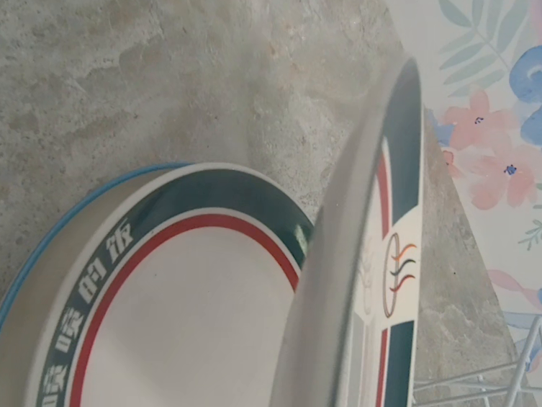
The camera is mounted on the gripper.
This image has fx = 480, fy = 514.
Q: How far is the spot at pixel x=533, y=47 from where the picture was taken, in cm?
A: 46.3
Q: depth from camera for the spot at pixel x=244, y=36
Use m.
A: 0.315
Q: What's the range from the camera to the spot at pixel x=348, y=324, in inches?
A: 3.2
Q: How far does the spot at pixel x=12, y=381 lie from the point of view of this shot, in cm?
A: 16.6
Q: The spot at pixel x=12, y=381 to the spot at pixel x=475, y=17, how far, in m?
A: 0.477
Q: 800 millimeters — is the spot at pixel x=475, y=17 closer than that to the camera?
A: Yes.
